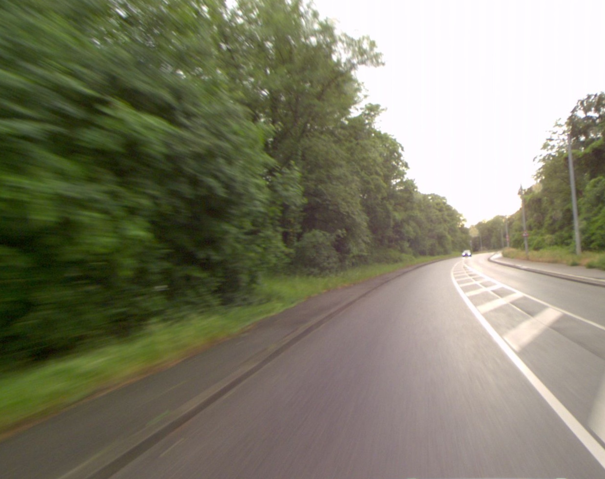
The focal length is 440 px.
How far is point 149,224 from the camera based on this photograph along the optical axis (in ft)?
30.4

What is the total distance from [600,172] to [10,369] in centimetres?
4703

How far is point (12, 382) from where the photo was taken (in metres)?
7.68

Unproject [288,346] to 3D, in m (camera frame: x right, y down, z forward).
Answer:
(-0.14, 1.90, 8.06)

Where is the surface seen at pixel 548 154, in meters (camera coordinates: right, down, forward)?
(32.34, -11.30, 52.69)

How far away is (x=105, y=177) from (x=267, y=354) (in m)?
4.07

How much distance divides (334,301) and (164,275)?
6031 mm

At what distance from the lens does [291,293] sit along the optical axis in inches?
603

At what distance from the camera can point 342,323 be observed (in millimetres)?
10928

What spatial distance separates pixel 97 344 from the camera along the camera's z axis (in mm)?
8934

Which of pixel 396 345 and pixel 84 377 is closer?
pixel 84 377

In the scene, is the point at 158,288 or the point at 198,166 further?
the point at 158,288

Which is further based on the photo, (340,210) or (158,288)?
(340,210)

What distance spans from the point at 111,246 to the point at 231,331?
273cm

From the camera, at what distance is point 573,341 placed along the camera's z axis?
269 inches

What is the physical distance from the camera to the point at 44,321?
7.31m

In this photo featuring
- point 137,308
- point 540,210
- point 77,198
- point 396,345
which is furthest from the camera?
point 540,210

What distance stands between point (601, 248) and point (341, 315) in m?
25.3

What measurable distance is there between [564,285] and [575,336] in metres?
10.9

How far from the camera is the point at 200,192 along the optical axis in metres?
9.86

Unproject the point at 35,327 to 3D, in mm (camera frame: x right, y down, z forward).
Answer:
(-3529, 1253, 7302)

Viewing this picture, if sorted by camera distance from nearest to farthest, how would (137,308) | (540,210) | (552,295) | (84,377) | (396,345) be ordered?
(84,377)
(396,345)
(137,308)
(552,295)
(540,210)

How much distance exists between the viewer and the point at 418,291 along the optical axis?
724 inches
